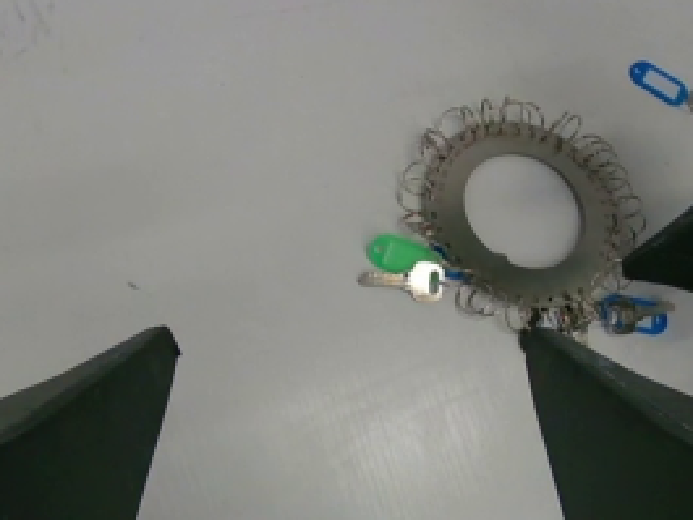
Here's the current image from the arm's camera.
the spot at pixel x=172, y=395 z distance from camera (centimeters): 33
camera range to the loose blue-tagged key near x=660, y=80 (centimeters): 46
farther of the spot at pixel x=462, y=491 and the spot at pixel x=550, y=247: spot at pixel x=550, y=247
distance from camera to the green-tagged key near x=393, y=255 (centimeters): 37
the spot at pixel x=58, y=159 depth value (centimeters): 36
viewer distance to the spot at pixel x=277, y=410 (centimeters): 34
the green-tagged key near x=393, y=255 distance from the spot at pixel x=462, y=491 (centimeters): 14
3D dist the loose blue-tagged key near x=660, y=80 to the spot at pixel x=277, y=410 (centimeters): 38
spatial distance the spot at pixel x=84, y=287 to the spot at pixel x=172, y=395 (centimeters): 8
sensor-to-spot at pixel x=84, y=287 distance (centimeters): 34
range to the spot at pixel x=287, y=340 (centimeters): 35
